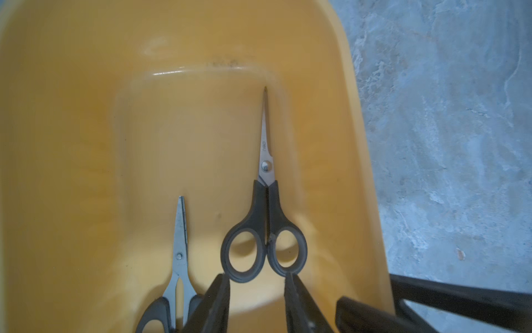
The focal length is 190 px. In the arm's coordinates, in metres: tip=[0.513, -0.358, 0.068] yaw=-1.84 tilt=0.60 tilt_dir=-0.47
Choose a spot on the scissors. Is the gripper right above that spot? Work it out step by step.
Scissors: at (265, 221)
Spot straight below the gripper: (255, 256)
Gap right in the image: about 0.008 m
Gap up in the image: about 0.021 m
Image right, in the arm's axes = (cos(yaw), sin(yaw)) = (cos(-1.84), sin(-1.84)) = (-0.266, -0.964)
Image up, in the arm's axes = (-sin(yaw), cos(yaw)) = (0.964, -0.266)
Move = gap right * image right + gap up * image up = 0.008 * (-0.266, -0.964) + 0.021 * (0.964, -0.266) = (0.018, -0.013) m
Goal = tip + move = (0.513, -0.358) + (0.018, -0.013) = (0.531, -0.371) m
Distance to move = sqrt(0.018^2 + (-0.013)^2) = 0.022 m
Lined up (within 0.02 m)? 0.022 >= 0.02, so no
